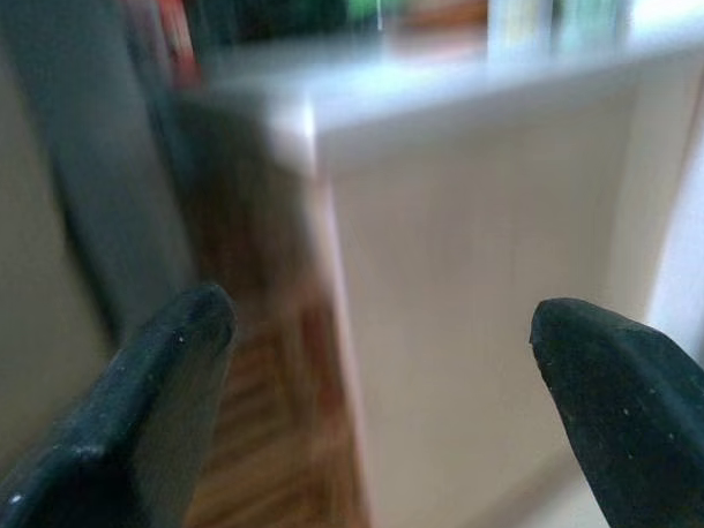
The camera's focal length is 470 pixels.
Prompt: How much extra distance from the camera does the point at (272, 39) have compared with the point at (609, 347)? Use a full sentence.
Response: Relative to the camera, the point at (272, 39) is deeper than the point at (609, 347) by 834 mm.

Prompt: Is the point at (594, 368) farther from the camera than the point at (487, 513), or is it the other way around? Use a full sentence.
Response: In terms of distance to the camera, between the point at (594, 368) and the point at (487, 513) the larger belongs to the point at (487, 513).

Prompt: What's the range from the camera to the point at (507, 523)? Use a full sentence.
Response: The camera is separated from the point at (507, 523) by 778 mm.

Prompt: Range to the point at (180, 493)? Use a full sentence.
Response: The estimated depth of the point at (180, 493) from the camera is 73 mm.

Prompt: Distance of the point at (177, 510) from the lens? Use a full sentence.
Response: In this image, the depth of the point at (177, 510) is roughly 73 mm.

Prompt: How far is the point at (594, 368) from the point at (177, 510)? Use a full sentence.
Response: The point at (177, 510) lies at a distance from the point at (594, 368) of about 71 mm.

Prompt: Measure the point at (180, 493) to the point at (272, 39), straight line. Use a full sentence.
Response: From the point at (180, 493) to the point at (272, 39) it is 966 mm.

Prompt: I want to know how far the point at (487, 513) is from the point at (507, 523). Use a full sentence.
Response: The segment joining the point at (487, 513) and the point at (507, 523) has a length of 34 mm.

